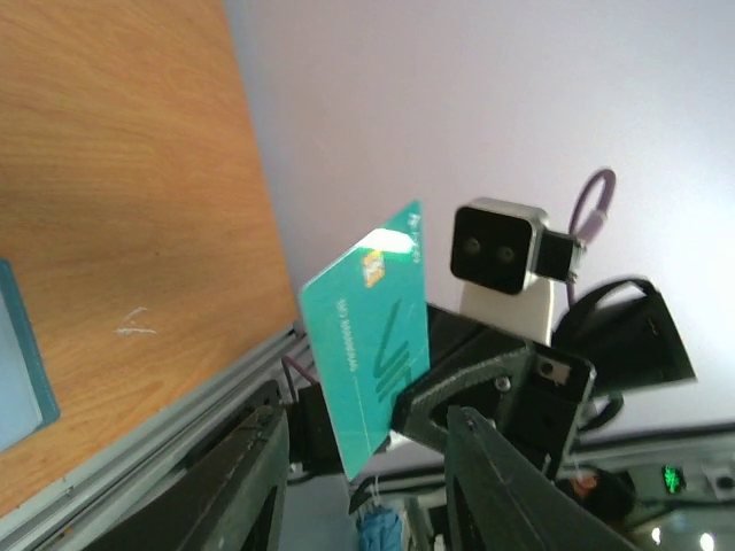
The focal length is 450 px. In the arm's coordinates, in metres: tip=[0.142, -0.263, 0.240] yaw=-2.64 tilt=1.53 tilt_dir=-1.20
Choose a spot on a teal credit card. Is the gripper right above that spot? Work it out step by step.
Teal credit card: pixel (363, 307)
Where the gripper would land: left of the image
Gap right in the image ≈ 0.000 m
Gap up in the image ≈ 0.042 m
Image right, in the arm's axes = (cos(yaw), sin(yaw)) = (cos(-2.64), sin(-2.64)) = (-0.877, -0.481)
Image up, in the arm's axes = (-sin(yaw), cos(yaw)) = (0.481, -0.877)
Move = gap right × image right + gap up × image up = 0.000 × (-0.877, -0.481) + 0.042 × (0.481, -0.877) = (0.020, -0.037) m
New position = tip + move = (0.142, -0.263) + (0.020, -0.037) = (0.162, -0.300) m
Length of the move = √(0.020² + (-0.037)²) = 0.042 m
Lined up (within 0.02 m)? 0.042 ≥ 0.02, so no
